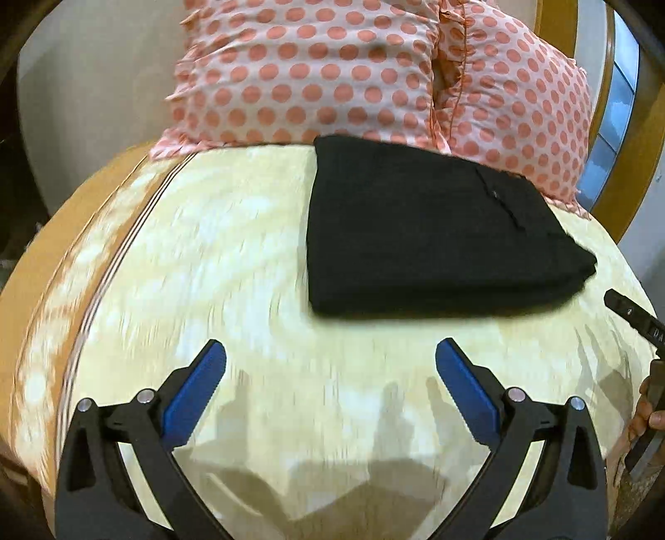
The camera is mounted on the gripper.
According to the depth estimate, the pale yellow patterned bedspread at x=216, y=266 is 0.183 m from the camera.
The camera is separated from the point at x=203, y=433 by 0.104 m.
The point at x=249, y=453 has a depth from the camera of 0.102 m.
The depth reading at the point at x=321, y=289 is 0.156 m.
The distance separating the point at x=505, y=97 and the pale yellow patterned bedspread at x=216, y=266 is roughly 0.503 m.
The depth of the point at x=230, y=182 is 0.268 m.
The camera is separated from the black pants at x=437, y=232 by 0.196 m.
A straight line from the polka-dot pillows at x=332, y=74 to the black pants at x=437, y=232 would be 0.280 m long.
